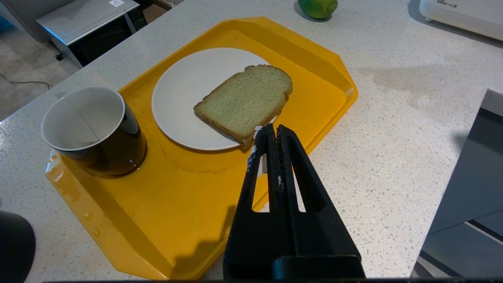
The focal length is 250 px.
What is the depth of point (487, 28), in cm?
45.2
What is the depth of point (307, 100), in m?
0.412
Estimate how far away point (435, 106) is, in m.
0.400
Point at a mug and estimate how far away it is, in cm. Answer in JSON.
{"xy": [91, 131], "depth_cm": 35.6}
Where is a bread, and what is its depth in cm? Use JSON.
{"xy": [241, 105], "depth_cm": 36.8}
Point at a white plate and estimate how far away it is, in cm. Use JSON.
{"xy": [187, 81], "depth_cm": 42.1}
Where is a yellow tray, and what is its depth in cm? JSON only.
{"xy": [154, 214], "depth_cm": 32.2}
